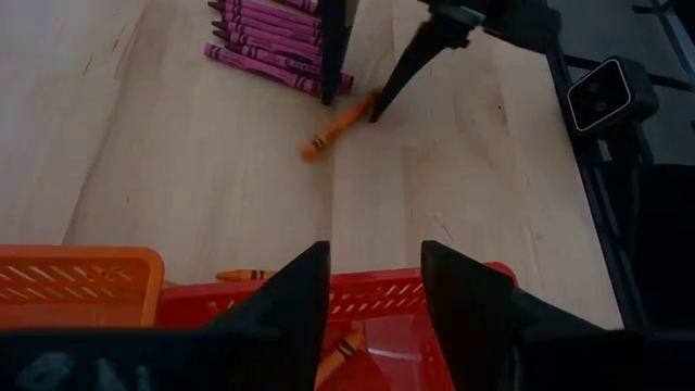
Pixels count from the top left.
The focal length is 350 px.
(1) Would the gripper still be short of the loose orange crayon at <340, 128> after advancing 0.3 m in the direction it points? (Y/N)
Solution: N
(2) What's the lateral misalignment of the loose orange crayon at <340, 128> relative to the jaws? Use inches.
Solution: Close to 0.7 in to the left.
